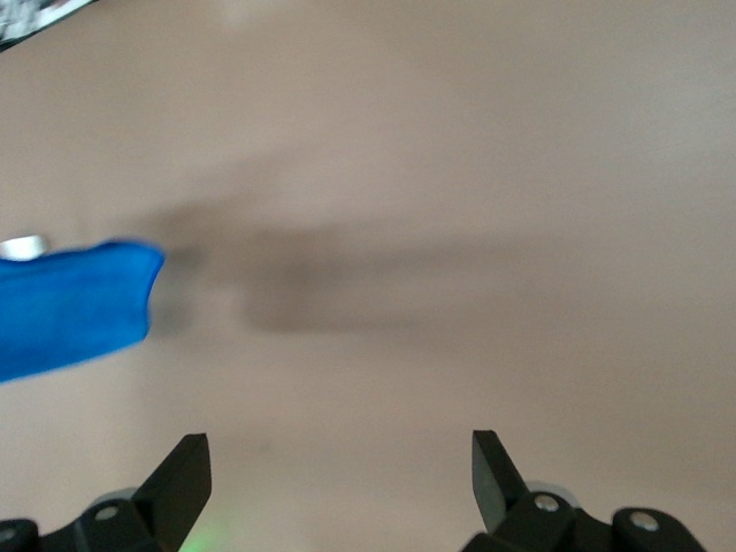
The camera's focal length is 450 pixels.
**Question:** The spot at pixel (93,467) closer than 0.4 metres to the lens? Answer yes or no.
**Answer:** no

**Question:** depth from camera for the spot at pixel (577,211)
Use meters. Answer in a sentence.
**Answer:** I'd estimate 0.419 metres.

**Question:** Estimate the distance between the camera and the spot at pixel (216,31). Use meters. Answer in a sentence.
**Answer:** It's roughly 0.554 metres from the lens.

